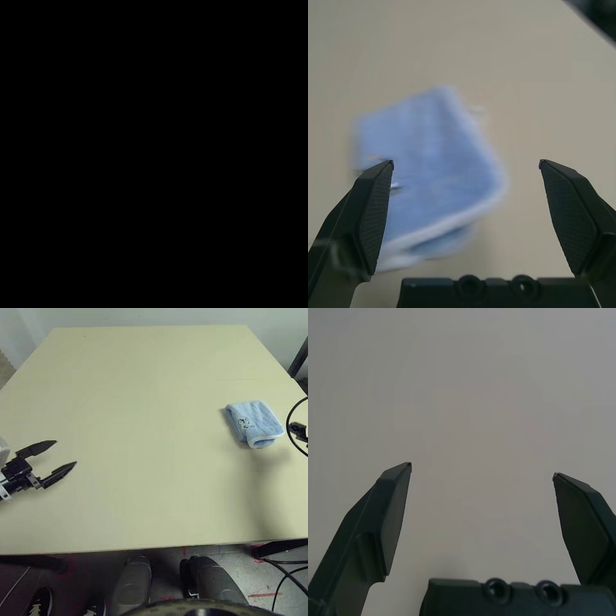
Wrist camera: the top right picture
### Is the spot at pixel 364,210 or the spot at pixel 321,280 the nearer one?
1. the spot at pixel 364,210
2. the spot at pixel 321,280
2.

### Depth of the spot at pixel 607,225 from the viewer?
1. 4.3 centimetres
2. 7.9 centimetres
2.

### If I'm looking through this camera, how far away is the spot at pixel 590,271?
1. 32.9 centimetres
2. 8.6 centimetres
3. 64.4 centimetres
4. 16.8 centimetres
2.

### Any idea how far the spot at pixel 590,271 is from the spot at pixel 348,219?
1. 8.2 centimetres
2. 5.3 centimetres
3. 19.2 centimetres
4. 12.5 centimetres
1.

